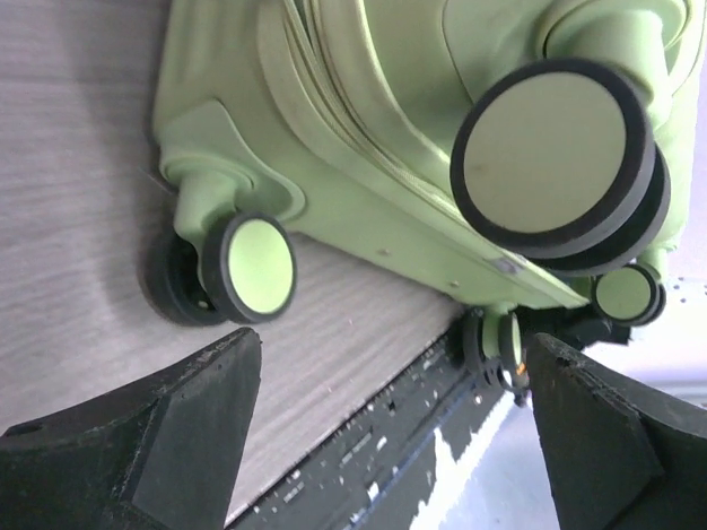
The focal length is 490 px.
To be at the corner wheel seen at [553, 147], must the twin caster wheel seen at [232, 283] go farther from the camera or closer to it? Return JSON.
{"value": "closer"}
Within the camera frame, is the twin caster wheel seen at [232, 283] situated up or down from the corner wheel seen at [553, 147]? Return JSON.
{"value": "down"}
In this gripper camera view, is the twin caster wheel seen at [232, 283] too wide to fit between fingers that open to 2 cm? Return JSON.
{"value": true}
